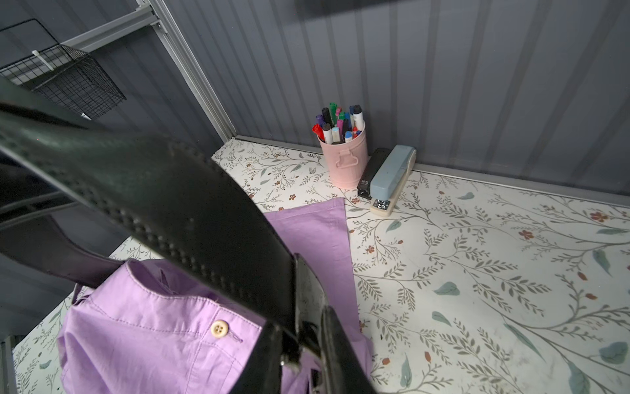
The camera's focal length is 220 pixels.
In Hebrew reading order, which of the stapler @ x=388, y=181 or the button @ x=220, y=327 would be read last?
The button.
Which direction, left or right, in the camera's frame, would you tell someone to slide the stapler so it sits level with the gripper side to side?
Left.
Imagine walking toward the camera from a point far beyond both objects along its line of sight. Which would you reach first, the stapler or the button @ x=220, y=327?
The stapler.
